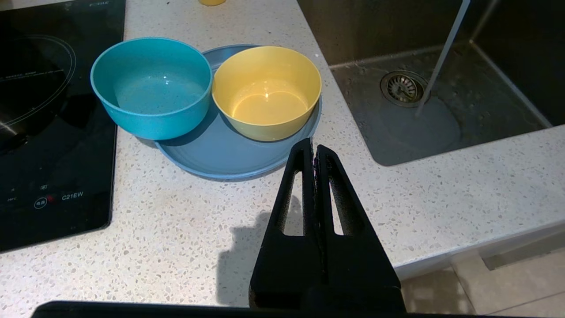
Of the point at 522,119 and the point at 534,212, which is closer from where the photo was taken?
the point at 534,212

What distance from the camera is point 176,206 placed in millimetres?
293

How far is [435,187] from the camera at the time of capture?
0.30 metres

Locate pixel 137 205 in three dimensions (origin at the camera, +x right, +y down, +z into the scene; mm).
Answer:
(-149, 43, 293)

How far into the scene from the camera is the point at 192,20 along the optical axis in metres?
0.46

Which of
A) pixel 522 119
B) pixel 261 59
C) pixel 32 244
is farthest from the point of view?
pixel 522 119

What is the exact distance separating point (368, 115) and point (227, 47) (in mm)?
352

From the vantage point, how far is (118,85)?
1.042 ft

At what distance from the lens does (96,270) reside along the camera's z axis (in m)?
0.26

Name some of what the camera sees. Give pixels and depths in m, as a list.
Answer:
- plate (220, 155): 0.320 m

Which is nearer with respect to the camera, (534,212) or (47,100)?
(534,212)

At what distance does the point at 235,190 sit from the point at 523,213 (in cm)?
29.2

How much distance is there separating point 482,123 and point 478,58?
198mm

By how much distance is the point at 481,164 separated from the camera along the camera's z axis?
0.32m

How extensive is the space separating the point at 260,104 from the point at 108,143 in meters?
0.18

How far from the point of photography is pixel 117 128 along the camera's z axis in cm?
34.7

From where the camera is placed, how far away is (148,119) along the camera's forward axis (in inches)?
10.52

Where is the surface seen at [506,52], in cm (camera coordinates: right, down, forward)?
(50.7, -25.1, 65.2)
